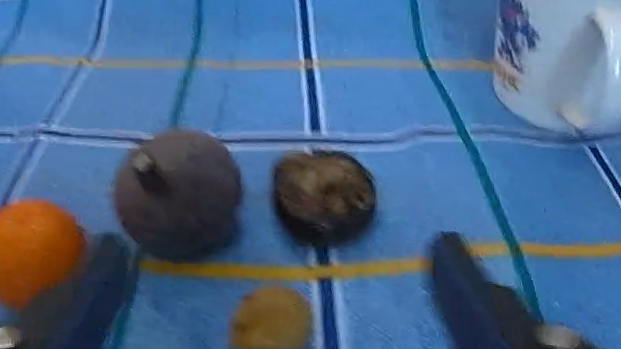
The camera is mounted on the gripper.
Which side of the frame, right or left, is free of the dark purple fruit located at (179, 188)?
Right.
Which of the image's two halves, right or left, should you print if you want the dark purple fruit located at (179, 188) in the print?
Left.
